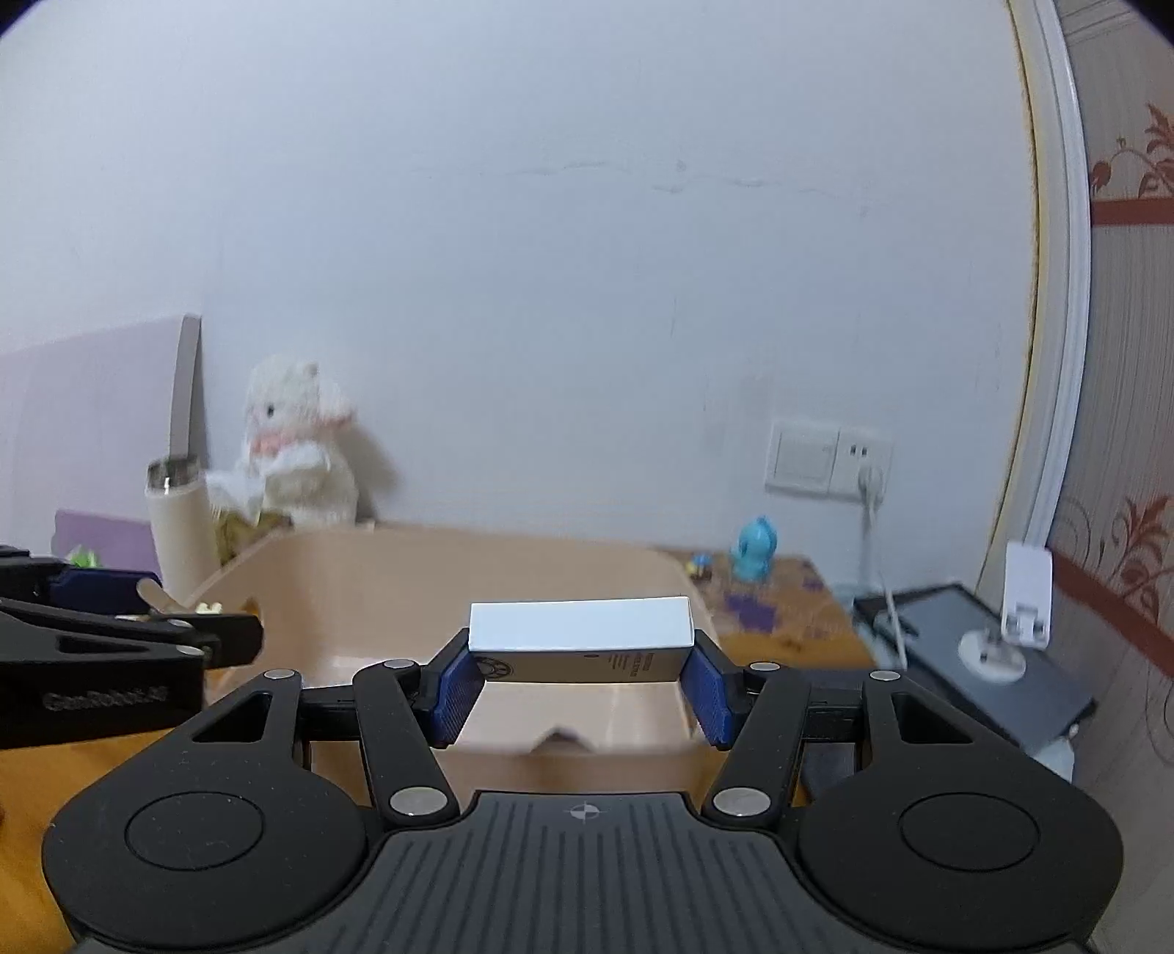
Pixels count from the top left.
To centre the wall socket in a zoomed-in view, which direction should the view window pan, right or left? right
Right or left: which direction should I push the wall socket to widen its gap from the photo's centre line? right
